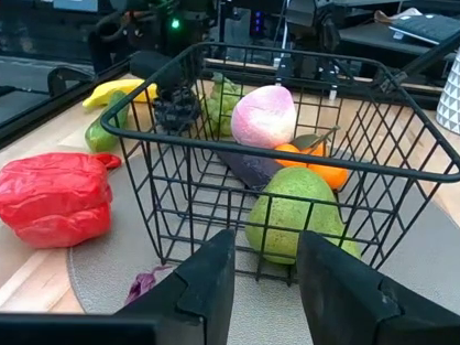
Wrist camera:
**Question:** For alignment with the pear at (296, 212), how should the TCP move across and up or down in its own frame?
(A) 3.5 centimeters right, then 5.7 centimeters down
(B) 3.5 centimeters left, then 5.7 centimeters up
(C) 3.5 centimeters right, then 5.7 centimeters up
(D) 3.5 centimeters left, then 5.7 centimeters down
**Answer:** A

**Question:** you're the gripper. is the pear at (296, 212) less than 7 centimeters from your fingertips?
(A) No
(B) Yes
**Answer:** A

